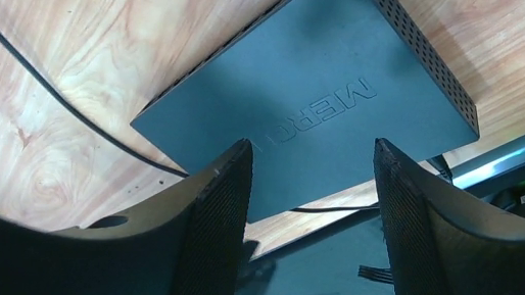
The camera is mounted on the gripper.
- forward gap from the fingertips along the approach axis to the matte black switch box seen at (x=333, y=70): 3.6 cm
